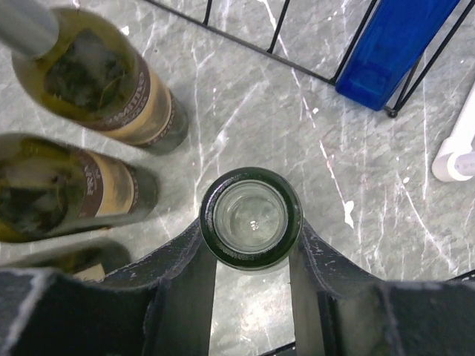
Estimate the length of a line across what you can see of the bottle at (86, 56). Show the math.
Physical span ≈ 6.9 cm
Edges: (35, 101), (117, 30)
Span in the image = √((117 - 35)² + (101 - 30)²) = 108 px
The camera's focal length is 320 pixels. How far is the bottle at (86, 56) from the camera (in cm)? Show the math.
Depth = focal length · physical span / span in the image = 320 · 6.9 / 108 = 20.4 cm
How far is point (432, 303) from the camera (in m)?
0.03
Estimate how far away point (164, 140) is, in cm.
33.4
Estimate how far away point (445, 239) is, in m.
0.40
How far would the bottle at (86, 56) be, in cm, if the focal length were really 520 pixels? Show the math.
Depth = focal length · physical span / span in the image = 520 · 6.9 / 108 = 33.2 cm
